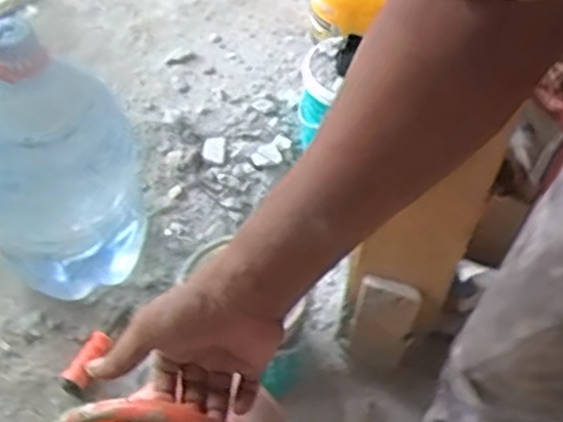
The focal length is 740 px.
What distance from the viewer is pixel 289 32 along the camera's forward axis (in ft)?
5.098

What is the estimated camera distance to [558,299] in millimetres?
556

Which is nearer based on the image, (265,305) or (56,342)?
(265,305)

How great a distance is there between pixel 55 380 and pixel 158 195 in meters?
0.368

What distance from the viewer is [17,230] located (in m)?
0.989

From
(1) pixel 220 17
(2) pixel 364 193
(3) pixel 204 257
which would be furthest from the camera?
(1) pixel 220 17

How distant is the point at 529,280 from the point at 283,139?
32.05 inches

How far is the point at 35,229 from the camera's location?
999 millimetres

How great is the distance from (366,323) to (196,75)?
2.276 ft

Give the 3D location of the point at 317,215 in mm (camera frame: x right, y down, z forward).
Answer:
(21, 3, 441)

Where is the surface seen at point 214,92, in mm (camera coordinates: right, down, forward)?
(-132, -234, 1452)

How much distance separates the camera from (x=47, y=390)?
103.7cm

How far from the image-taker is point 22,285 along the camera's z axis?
114.3 cm

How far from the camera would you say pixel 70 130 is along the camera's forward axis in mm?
984

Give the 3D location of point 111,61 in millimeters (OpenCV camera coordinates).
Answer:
(-351, -307, 1513)

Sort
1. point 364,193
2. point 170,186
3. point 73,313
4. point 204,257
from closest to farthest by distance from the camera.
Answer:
point 364,193 → point 204,257 → point 73,313 → point 170,186

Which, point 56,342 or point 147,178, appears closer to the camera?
point 56,342

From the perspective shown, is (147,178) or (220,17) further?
(220,17)

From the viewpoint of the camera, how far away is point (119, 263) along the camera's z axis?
1.113 meters

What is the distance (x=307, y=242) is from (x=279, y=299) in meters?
0.045

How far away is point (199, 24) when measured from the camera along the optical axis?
1576 millimetres

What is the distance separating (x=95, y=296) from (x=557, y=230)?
0.779m

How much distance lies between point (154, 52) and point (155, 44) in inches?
0.88
